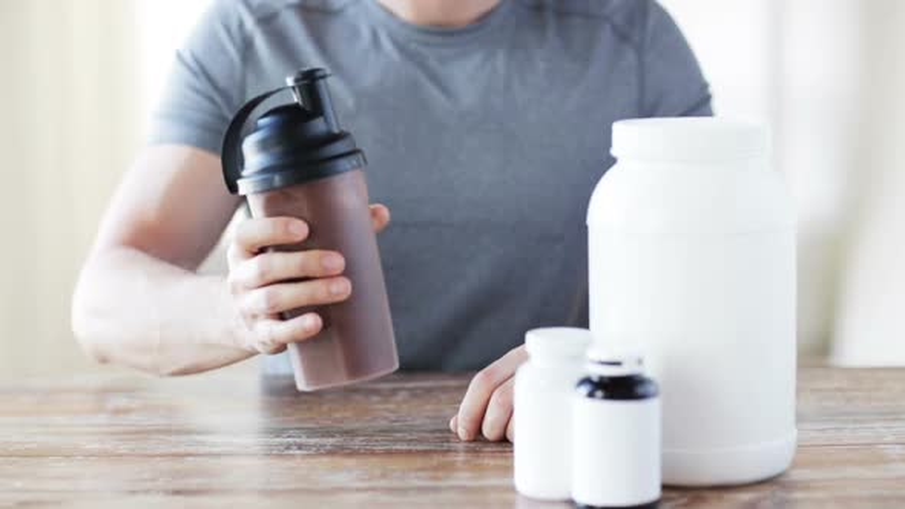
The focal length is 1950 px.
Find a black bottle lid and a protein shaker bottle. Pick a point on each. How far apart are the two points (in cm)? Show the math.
Black bottle lid: at (289, 140), depth ~ 139.5 cm
Protein shaker bottle: at (333, 216), depth ~ 143.7 cm
Gap in the image plane ~ 6.1 cm
Depth gap = 143.7 - 139.5 = 4.2 cm
Total distance = sqrt(gap in the image plane**2 + depth gap**2) = sqrt(6.1**2 + 4.2**2) = 7.4 cm
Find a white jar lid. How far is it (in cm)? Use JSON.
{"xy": [689, 138], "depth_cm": 131.8}
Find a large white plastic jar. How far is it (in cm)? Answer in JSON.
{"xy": [701, 290], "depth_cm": 132.3}
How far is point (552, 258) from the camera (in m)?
2.092
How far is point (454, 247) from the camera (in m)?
2.072
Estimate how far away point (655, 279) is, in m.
1.327
